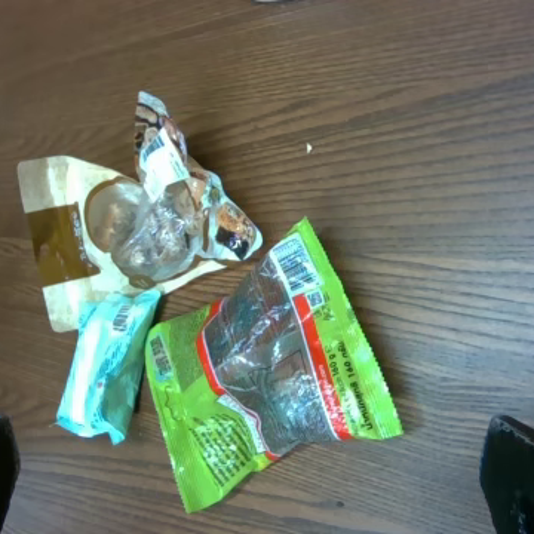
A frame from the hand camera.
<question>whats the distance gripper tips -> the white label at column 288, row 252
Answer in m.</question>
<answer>roughly 0.235 metres</answer>
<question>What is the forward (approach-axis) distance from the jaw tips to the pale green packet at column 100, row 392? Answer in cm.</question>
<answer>roughly 23.3 centimetres</answer>
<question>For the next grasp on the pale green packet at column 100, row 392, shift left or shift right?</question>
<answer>left</answer>
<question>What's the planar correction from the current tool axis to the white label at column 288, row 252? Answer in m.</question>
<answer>right 0.027 metres; down 0.056 metres</answer>
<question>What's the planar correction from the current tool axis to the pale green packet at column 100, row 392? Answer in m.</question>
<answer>left 0.118 metres; down 0.180 metres</answer>
